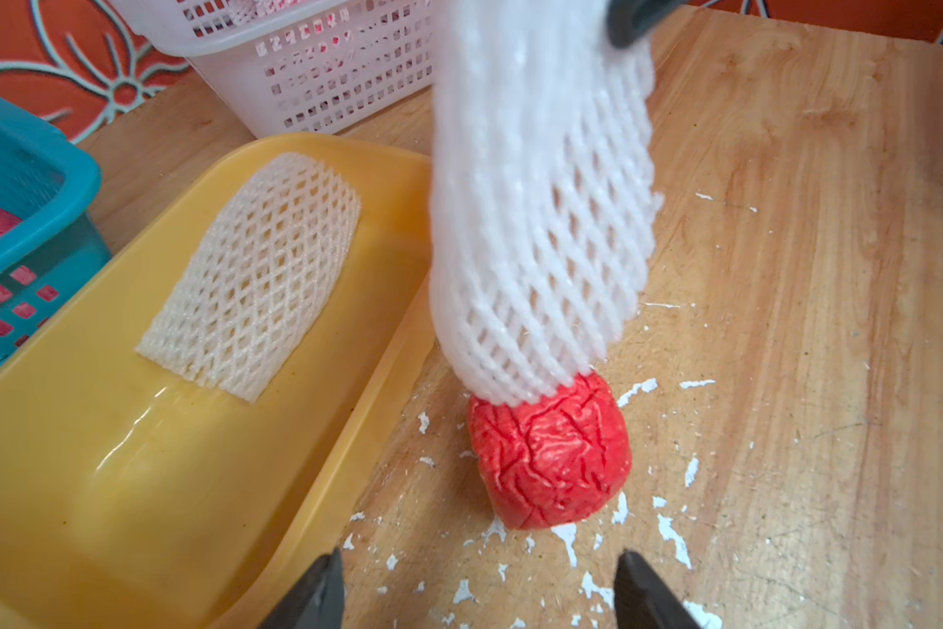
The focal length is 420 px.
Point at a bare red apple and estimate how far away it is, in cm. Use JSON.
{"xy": [549, 452], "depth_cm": 14.7}
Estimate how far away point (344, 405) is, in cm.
23.3
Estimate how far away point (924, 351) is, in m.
0.233
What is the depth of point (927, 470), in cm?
20.1
